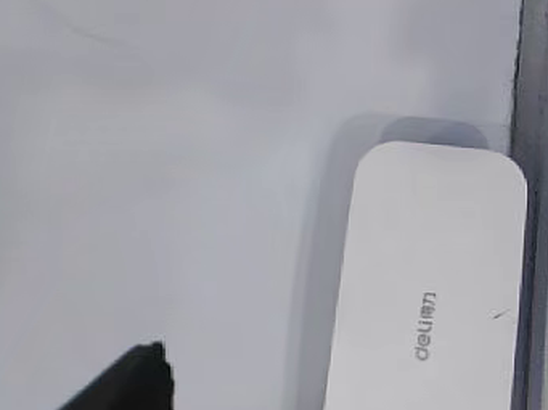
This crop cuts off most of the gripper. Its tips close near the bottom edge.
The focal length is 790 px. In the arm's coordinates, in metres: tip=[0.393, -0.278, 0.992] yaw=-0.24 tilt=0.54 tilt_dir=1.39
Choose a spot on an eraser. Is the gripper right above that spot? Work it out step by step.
Eraser: pixel (423, 340)
Going straight down, the gripper lands at: (376, 351)
Gap right in the image: about 0.017 m
Gap up in the image: about 0.004 m
Image right, in the arm's axes = (cos(yaw), sin(yaw)) = (cos(-0.24), sin(-0.24)) = (0.971, -0.238)
Image up, in the arm's axes = (-sin(yaw), cos(yaw)) = (0.238, 0.971)
Move = gap right * image right + gap up * image up = 0.017 * (0.971, -0.238) + 0.004 * (0.238, 0.971) = (0.017, 0.000) m
New position = tip + move = (0.393, -0.278) + (0.017, 0.000) = (0.410, -0.278) m
Distance to move = sqrt(0.017^2 + 0.000^2) = 0.017 m
Lined up (within 0.02 m)? 0.017 < 0.02, so yes
